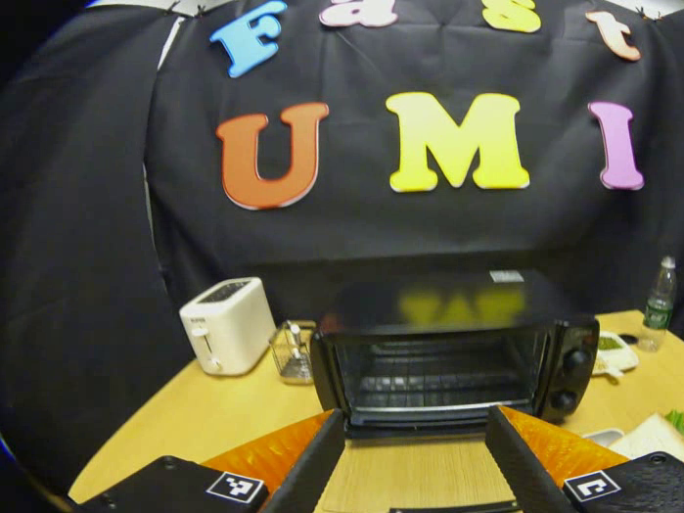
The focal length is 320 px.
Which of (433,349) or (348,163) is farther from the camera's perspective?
(348,163)

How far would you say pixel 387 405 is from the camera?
0.35 m

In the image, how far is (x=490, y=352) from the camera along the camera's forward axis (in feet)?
1.33

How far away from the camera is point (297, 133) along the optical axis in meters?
0.69

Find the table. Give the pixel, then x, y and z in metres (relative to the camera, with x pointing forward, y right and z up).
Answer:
(206, 422), at (0.396, -0.233, -0.280)

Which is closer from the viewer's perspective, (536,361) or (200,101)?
(536,361)

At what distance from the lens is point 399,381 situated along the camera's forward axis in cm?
39.8

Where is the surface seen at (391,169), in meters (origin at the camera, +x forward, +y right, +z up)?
(0.658, 0.102, 0.217)

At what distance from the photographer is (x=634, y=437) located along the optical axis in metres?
0.18

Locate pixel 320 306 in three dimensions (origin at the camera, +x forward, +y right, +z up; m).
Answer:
(0.728, -0.053, -0.133)

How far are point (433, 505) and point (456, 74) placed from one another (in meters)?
0.91

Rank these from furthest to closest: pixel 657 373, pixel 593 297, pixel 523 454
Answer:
1. pixel 593 297
2. pixel 657 373
3. pixel 523 454

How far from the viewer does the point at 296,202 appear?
2.301 feet

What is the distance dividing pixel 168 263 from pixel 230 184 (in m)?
0.30

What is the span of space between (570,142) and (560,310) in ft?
1.84

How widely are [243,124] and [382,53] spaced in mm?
391

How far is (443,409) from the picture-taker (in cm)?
32.7

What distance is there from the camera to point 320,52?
64.6cm
